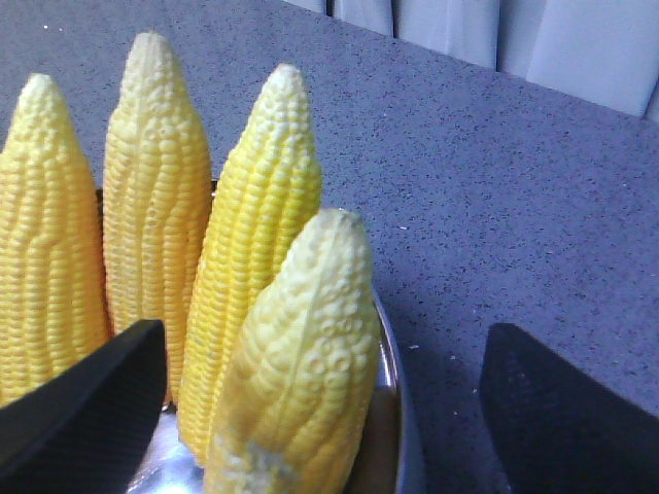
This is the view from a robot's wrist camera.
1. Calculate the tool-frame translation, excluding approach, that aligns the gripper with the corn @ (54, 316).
Left: 12cm, down: 4cm
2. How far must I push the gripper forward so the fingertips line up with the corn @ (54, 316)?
9cm
